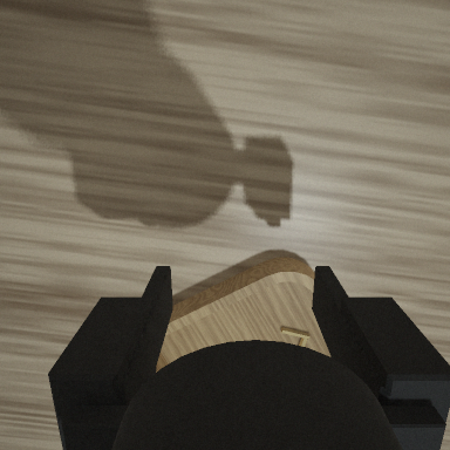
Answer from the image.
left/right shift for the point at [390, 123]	Right by 85 mm.
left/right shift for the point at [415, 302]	Right by 116 mm.
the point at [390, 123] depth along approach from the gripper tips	68 mm.
